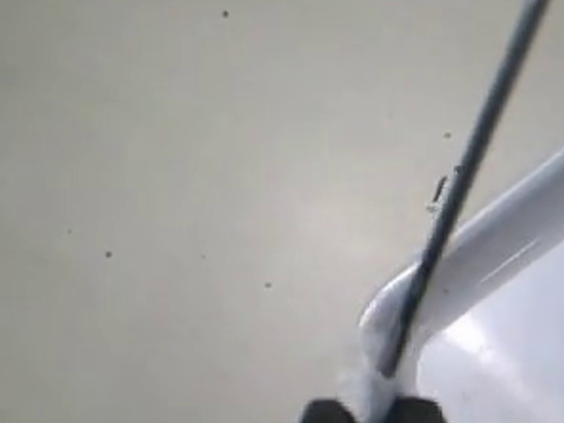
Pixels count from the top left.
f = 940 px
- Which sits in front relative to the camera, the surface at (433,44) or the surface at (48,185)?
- the surface at (433,44)
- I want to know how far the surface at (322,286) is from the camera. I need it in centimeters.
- approximately 30 cm
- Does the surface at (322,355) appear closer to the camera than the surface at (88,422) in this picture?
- yes
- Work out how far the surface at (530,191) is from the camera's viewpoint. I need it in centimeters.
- approximately 25 cm
